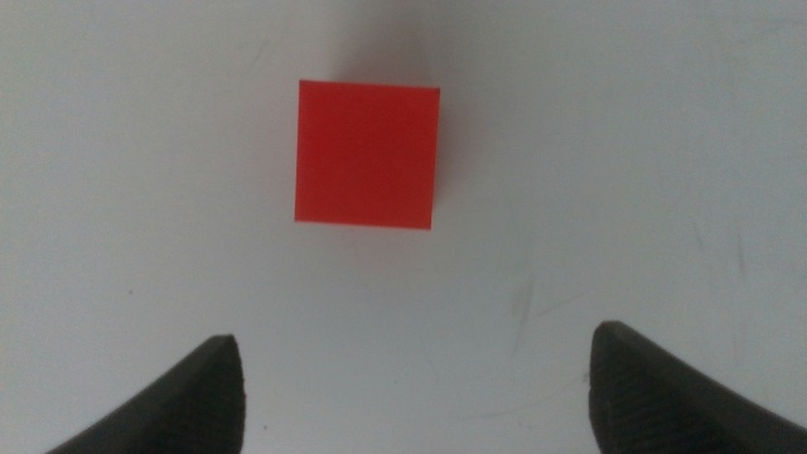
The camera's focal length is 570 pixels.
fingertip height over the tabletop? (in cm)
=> Roughly 13.2 cm
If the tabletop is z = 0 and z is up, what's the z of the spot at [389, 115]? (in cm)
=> Roughly 5.2 cm
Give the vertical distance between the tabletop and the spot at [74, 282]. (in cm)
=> Roughly 0.0 cm
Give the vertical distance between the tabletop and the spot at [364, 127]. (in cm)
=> Roughly 5.2 cm
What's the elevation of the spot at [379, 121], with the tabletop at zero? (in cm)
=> Roughly 5.2 cm
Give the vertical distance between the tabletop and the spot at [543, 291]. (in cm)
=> Roughly 0.0 cm
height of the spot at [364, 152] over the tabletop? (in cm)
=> Roughly 5.2 cm
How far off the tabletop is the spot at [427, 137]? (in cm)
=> Roughly 5.2 cm
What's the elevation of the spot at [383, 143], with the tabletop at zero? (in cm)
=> Roughly 5.2 cm
